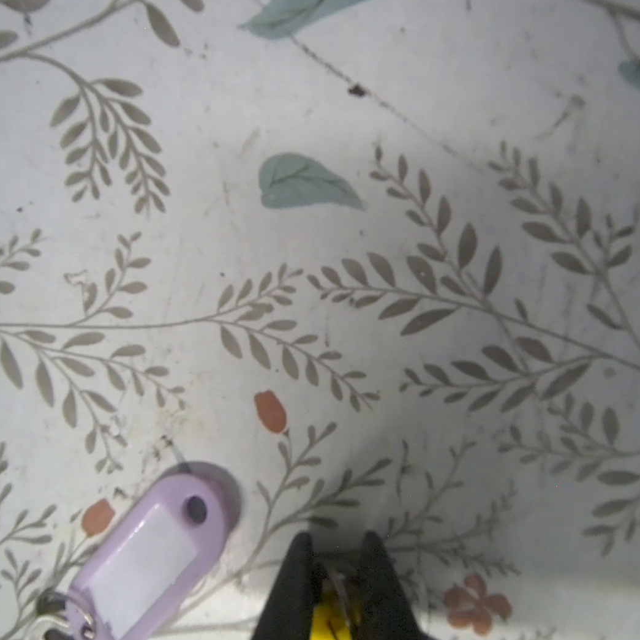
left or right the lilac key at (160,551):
left
